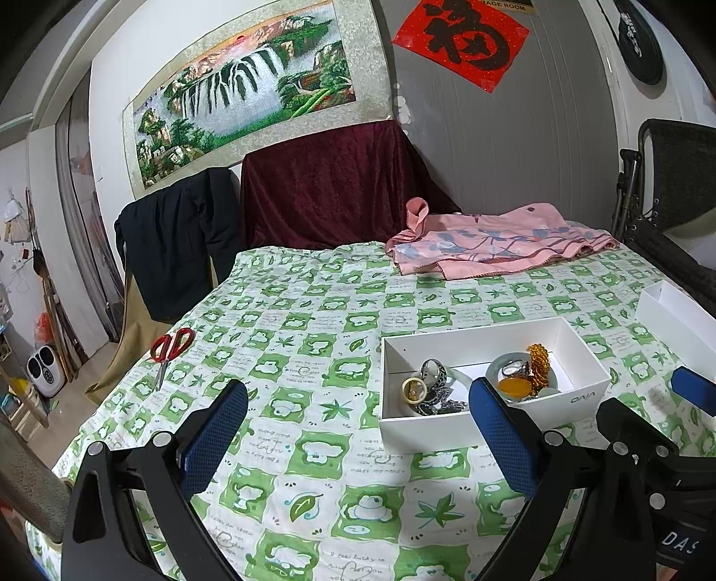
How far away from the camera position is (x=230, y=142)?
28.97 inches

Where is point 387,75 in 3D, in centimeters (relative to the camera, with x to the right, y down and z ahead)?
(7.8, -64.1, 56.9)

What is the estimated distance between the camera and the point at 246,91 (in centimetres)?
63.3

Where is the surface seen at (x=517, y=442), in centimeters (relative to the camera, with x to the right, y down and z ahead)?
(4.5, 4.0, 6.3)

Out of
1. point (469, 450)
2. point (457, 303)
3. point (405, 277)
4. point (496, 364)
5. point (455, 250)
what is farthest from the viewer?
point (455, 250)

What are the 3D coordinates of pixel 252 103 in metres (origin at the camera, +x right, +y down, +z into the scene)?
(-0.340, -0.642, 0.655)

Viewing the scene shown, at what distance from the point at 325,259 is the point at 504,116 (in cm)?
67.0

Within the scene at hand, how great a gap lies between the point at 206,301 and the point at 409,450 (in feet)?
1.606

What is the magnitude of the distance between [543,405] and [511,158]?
770 mm

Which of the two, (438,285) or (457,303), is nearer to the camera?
(457,303)

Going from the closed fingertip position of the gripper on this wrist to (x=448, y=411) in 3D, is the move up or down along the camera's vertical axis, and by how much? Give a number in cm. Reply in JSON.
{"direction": "down", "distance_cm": 5.3}

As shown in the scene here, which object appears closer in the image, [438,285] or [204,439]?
[204,439]

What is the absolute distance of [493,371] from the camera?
0.228 m

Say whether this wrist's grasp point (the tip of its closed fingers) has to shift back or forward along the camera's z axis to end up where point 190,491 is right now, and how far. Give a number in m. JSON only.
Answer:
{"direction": "back", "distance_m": 0.080}

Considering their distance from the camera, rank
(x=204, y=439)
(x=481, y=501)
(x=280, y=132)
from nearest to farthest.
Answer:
(x=204, y=439)
(x=481, y=501)
(x=280, y=132)

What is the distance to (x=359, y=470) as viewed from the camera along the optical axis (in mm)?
176

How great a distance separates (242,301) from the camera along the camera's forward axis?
1.566ft

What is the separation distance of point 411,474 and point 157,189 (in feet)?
4.270

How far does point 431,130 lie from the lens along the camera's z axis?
659 millimetres

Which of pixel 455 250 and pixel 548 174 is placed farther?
pixel 548 174

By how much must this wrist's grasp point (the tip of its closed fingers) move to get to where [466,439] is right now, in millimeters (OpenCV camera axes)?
(78, 63, 41)

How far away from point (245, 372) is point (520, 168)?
2.816 ft

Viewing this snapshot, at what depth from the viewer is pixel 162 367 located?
0.322 metres

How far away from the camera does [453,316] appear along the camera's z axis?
334 mm

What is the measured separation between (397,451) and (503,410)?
0.130 meters

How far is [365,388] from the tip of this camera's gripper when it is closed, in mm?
128

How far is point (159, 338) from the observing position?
0.385 m
